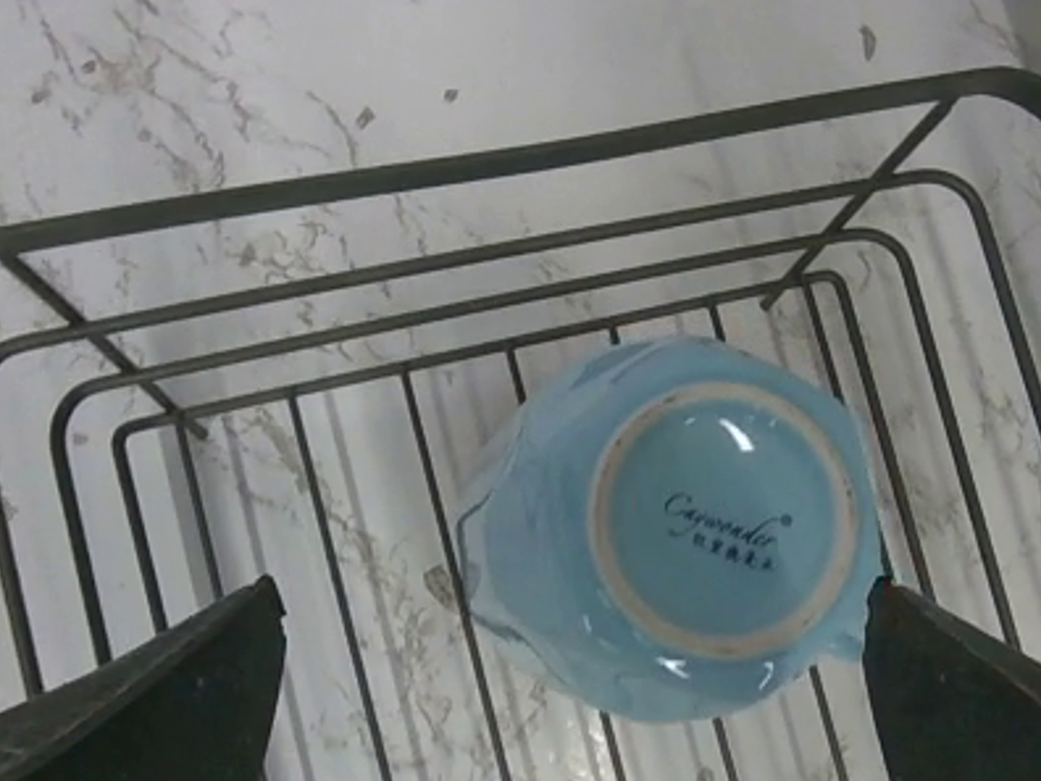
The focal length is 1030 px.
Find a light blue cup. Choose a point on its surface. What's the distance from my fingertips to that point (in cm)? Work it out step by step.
Where the fingertips would meet: pixel (571, 614), depth ≈ 14.9 cm
Light blue cup: pixel (669, 535), depth ≈ 17.4 cm
Forward = object depth - fingertip depth = 17.4 - 14.9 = 2.5 cm
Right of the fingertips ≈ 1.6 cm
Down from the fingertips ≈ -1.0 cm
Total distance = sqrt(forward^2 + right^2 + down^2) = sqrt(2.5^2 + 1.6^2 + (-1.0)^2) = 3.1 cm
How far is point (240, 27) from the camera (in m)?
0.31
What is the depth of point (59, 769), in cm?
8.6
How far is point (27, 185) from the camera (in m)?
0.29
